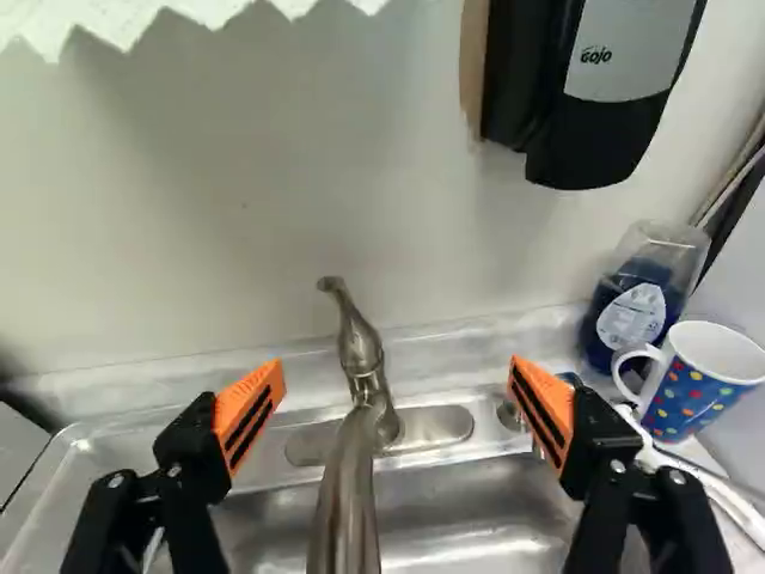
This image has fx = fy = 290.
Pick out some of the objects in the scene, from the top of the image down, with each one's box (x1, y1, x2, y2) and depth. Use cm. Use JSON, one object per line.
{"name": "black soap dispenser", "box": [482, 0, 706, 190], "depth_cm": 18.0}
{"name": "blue dish soap bottle", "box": [580, 220, 710, 375], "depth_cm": 31.3}
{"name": "metal faucet", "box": [307, 276, 399, 574], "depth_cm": 15.0}
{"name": "polka dot mug", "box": [612, 320, 765, 442], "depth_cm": 27.4}
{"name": "stainless steel sink", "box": [0, 385, 648, 574], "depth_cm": 41.4}

